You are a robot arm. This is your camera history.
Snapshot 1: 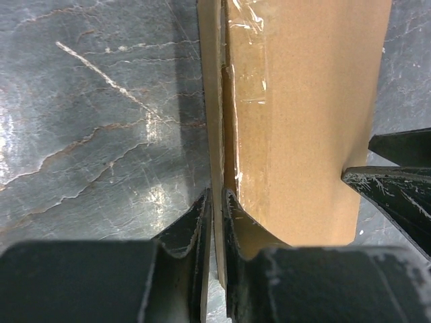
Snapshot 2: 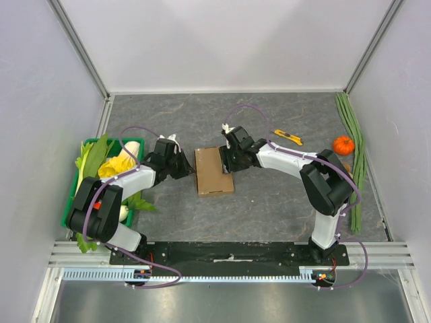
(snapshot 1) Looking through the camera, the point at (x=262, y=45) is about 13.9 cm away.
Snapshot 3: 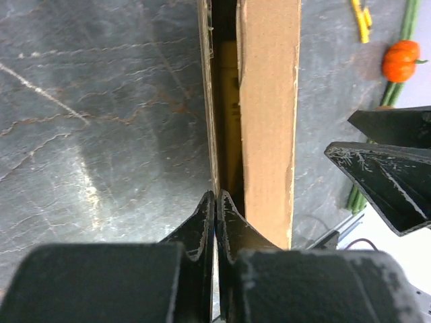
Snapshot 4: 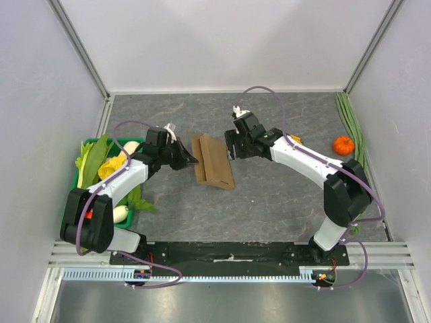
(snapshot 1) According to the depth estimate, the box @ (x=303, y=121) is 16.8 cm from the camera.
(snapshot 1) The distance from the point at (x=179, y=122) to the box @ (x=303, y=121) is 7.8 cm.
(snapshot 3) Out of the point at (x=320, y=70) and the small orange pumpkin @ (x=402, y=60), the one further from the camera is the small orange pumpkin @ (x=402, y=60).
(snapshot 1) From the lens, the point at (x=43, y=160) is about 12.6 cm away.
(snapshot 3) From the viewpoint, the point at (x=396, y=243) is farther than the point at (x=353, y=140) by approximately 18.4 cm.
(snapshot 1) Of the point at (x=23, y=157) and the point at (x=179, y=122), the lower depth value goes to the point at (x=23, y=157).
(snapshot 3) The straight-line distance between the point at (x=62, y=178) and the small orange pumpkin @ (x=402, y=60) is 61.9 cm.
